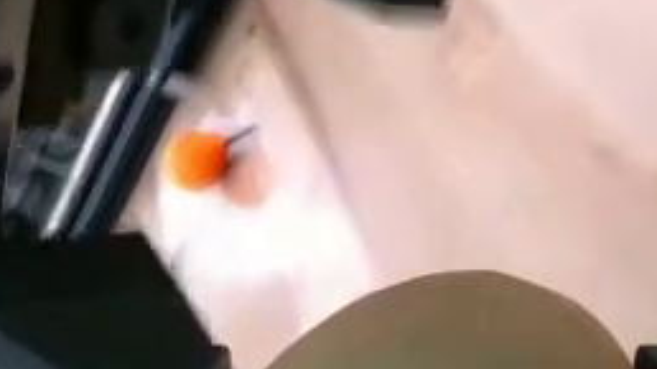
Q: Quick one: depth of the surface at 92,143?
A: approx. 64 centimeters
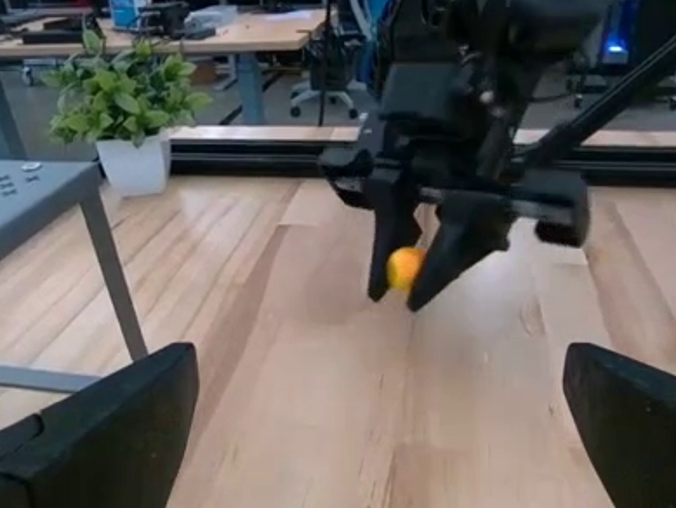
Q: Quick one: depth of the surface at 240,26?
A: approx. 212 centimeters
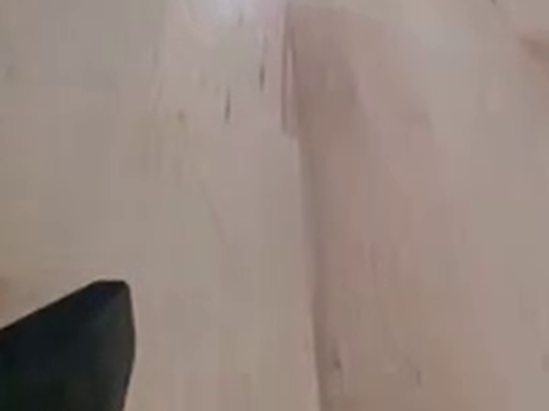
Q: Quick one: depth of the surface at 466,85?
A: approx. 30 centimeters
